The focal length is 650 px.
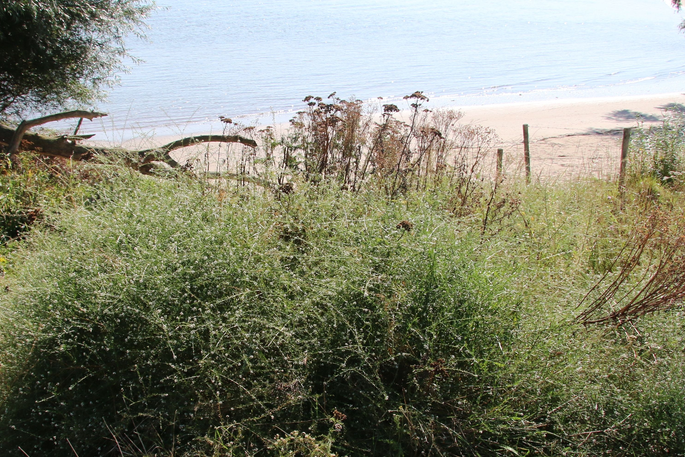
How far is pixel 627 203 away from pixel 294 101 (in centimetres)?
1171

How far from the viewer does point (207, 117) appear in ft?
48.0

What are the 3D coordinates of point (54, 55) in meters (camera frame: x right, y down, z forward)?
(-3.86, -2.32, 9.09)

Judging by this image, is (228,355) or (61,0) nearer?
(228,355)

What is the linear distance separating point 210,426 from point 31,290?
1257mm

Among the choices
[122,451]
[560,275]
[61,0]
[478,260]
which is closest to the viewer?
[122,451]

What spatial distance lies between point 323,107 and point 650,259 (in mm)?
2947

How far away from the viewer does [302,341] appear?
3288mm

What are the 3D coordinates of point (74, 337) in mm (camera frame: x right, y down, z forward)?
(-1349, 555, 3323)

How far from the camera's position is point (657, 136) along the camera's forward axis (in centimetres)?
852

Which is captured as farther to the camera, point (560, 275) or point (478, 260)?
point (560, 275)

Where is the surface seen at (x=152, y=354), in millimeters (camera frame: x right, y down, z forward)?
(-920, 614, 3167)

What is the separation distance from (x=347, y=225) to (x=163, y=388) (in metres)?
1.42

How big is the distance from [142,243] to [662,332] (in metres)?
3.06

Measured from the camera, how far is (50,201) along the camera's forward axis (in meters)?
5.57

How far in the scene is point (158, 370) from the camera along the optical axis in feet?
10.6

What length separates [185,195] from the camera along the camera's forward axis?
165 inches

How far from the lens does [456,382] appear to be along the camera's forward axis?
3.24 m

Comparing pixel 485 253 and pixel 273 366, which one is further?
pixel 485 253

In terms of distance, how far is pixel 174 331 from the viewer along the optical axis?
3.13m

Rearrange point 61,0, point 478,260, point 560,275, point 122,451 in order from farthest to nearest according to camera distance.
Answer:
point 61,0 > point 560,275 > point 478,260 > point 122,451

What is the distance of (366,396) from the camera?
3206 millimetres

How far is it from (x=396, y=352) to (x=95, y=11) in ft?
24.9
